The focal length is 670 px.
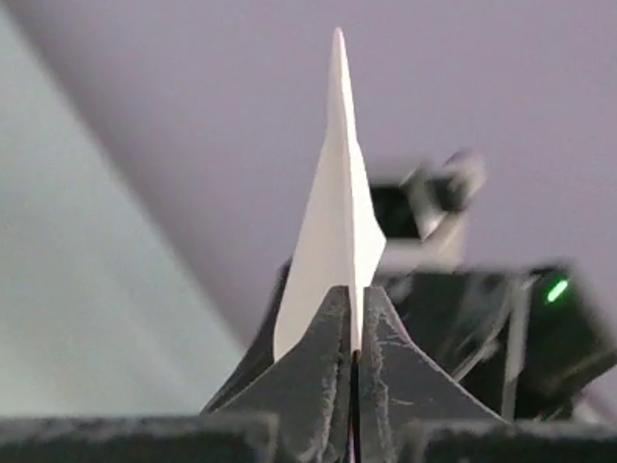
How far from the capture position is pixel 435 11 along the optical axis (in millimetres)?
747

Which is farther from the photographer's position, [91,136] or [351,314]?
[91,136]

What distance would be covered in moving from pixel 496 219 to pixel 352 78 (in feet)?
0.782

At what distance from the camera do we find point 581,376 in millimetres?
368

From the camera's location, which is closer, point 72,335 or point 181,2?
point 72,335

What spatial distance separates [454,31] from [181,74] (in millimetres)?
335

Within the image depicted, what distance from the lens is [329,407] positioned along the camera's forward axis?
83 mm

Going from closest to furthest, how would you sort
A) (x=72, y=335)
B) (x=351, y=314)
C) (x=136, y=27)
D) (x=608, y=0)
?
(x=351, y=314), (x=72, y=335), (x=608, y=0), (x=136, y=27)

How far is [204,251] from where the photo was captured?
88.5cm

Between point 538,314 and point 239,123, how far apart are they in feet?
1.806

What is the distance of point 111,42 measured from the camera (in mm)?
849

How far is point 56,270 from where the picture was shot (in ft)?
2.109

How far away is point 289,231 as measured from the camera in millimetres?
854

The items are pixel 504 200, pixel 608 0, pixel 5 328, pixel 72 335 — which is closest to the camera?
pixel 5 328

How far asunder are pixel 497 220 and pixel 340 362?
0.722m

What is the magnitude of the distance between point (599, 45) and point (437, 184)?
473 millimetres

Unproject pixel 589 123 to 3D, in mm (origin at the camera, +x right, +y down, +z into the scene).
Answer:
(320, -122, 735)

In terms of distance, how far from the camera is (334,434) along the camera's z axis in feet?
0.244

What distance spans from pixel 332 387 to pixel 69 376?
1.782ft

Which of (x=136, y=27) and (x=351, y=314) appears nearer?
(x=351, y=314)

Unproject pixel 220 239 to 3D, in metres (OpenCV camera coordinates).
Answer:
(-0.111, 0.010, 0.878)

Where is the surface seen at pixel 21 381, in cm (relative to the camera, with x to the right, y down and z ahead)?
(-22.2, 11.6, 54.2)

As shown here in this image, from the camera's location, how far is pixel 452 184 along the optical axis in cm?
36.1
